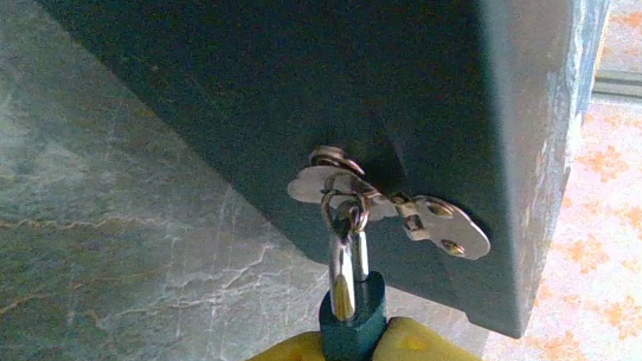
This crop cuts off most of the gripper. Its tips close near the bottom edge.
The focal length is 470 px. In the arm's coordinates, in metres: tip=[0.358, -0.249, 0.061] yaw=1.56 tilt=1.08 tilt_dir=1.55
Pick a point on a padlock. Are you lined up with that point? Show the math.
Padlock: at (355, 308)
Spot straight below the gripper: (179, 279)
Gap right in the image: about -0.005 m, after correcting for the viewing angle (in raw pixels, the point is right of the landing spot)
Gap up in the image: about 0.017 m, after correcting for the viewing angle (in raw pixels, the point is below the landing spot)
Image right, in the arm's axes = (cos(yaw), sin(yaw)) = (cos(1.56), sin(1.56)) = (0.011, 1.000)
Image up, in the arm's axes = (-sin(yaw), cos(yaw)) = (-1.000, 0.011)
Move = gap right * image right + gap up * image up = -0.005 * (0.011, 1.000) + 0.017 * (-1.000, 0.011) = (-0.017, -0.005) m
Goal = tip + move = (0.358, -0.249) + (-0.017, -0.005) = (0.341, -0.254) m
Distance to move = sqrt((-0.017)^2 + (-0.005)^2) = 0.018 m
Lined up (within 0.02 m)? 0.018 < 0.02, so yes
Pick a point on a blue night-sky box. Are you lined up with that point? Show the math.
Blue night-sky box: at (268, 33)
Spot straight below the gripper: (179, 279)
Gap right in the image: about -0.010 m, after correcting for the viewing angle (in raw pixels, the point is right of the landing spot)
Gap up in the image: about 0.063 m
Image right, in the arm's axes = (cos(yaw), sin(yaw)) = (cos(1.56), sin(1.56)) = (0.011, 1.000)
Image up, in the arm's axes = (-sin(yaw), cos(yaw)) = (-1.000, 0.011)
Move = gap right * image right + gap up * image up = -0.010 * (0.011, 1.000) + 0.063 * (-1.000, 0.011) = (-0.063, -0.009) m
Goal = tip + move = (0.358, -0.249) + (-0.063, -0.009) = (0.295, -0.258) m
Distance to move = sqrt((-0.063)^2 + (-0.009)^2) = 0.064 m
Lined up (within 0.02 m)? 0.064 >= 0.02, so no
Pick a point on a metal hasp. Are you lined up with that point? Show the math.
Metal hasp: at (444, 226)
Spot straight below the gripper: (179, 279)
Gap right in the image: about 0.012 m
Gap up in the image: about 0.026 m
Image right, in the arm's axes = (cos(yaw), sin(yaw)) = (cos(1.56), sin(1.56)) = (0.011, 1.000)
Image up, in the arm's axes = (-sin(yaw), cos(yaw)) = (-1.000, 0.011)
Move = gap right * image right + gap up * image up = 0.012 * (0.011, 1.000) + 0.026 * (-1.000, 0.011) = (-0.026, 0.012) m
Goal = tip + move = (0.358, -0.249) + (-0.026, 0.012) = (0.332, -0.237) m
Distance to move = sqrt((-0.026)^2 + 0.012^2) = 0.029 m
Lined up (within 0.02 m)? 0.029 >= 0.02, so no
